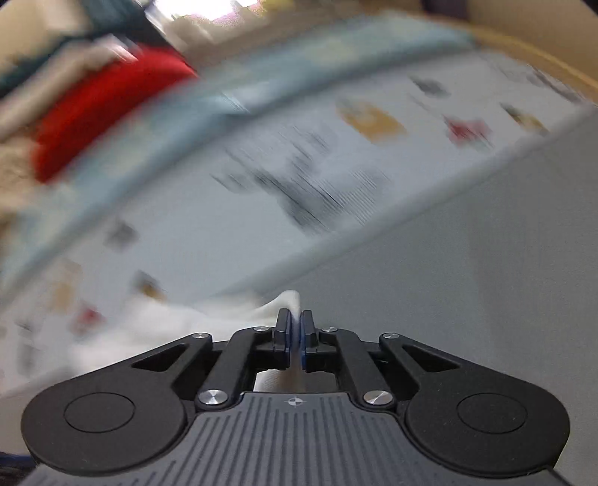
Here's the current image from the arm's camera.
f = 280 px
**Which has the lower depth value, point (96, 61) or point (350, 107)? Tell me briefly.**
It looks like point (350, 107) is nearer.

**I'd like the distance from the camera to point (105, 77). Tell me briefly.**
The depth is 0.546 meters.

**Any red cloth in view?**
Yes.

